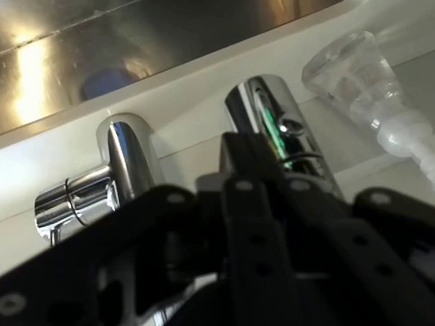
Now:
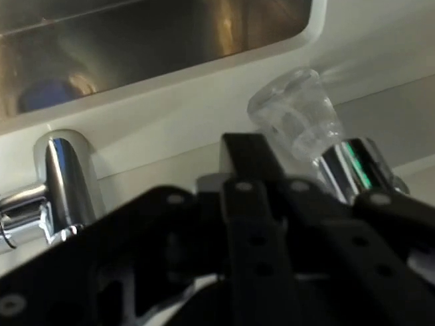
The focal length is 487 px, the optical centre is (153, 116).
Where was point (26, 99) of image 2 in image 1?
[87, 88]
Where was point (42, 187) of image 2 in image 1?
[107, 168]
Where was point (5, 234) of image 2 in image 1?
[77, 213]
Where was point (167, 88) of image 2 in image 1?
[218, 64]
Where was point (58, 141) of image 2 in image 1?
[118, 124]
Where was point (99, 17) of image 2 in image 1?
[149, 3]
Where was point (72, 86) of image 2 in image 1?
[128, 72]
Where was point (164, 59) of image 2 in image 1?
[215, 37]
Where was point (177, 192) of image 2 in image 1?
on the gripper
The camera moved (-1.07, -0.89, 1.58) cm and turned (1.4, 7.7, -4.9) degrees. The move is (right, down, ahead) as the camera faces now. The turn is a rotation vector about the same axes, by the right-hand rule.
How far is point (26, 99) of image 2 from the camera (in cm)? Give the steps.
Same point in image 1: (87, 88)
Lens distortion: small
Corrected for the turn = (87, 88) rotated by (-1.4, -7.7, 4.9) degrees = (21, 91)
Disparity in y = 91 - 99 = -8 px, too small to triangulate
Depth ≈ 53.9 cm
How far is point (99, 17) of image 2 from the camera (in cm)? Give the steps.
Same point in image 1: (149, 3)
Lens distortion: small
Corrected for the turn = (149, 3) rotated by (-1.4, -7.7, 4.9) degrees = (93, 12)
Disparity in x = 93 - 99 = -6 px, too small to triangulate
Depth ≈ 58.5 cm
